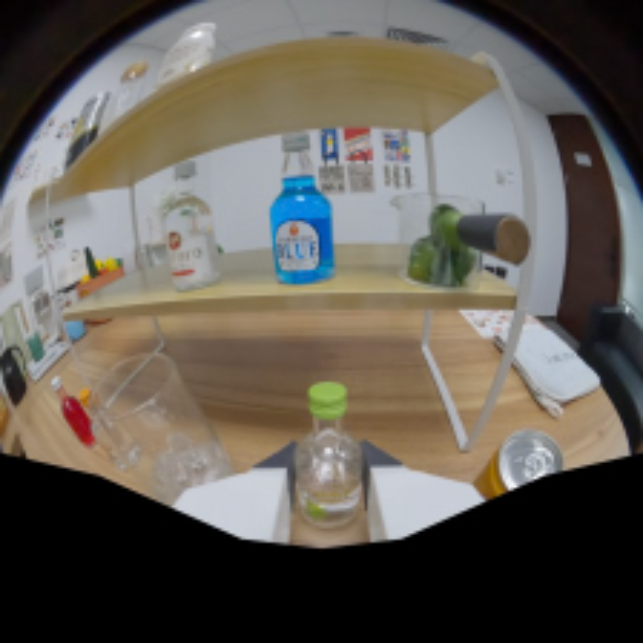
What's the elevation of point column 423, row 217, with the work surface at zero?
20.0 cm.
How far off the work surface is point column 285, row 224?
19.7 cm.
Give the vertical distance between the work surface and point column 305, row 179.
22.4 cm.
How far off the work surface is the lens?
20.3 cm.
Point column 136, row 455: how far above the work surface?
10.9 cm.
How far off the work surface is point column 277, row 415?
0.0 cm.
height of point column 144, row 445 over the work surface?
11.7 cm.
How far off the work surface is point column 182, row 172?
25.0 cm.
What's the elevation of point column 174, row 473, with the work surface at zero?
9.2 cm.
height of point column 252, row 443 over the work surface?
0.0 cm.
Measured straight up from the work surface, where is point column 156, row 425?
12.5 cm.
